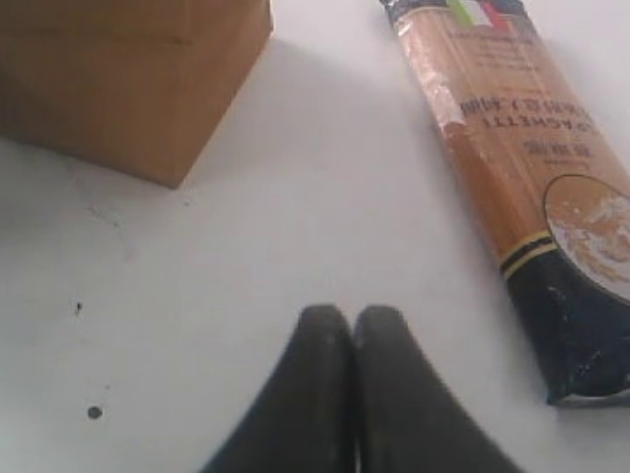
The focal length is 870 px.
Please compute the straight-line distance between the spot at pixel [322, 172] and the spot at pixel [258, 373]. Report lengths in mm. 117 mm
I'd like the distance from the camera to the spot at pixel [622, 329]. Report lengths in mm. 326 mm
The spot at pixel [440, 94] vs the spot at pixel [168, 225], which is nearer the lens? the spot at pixel [168, 225]
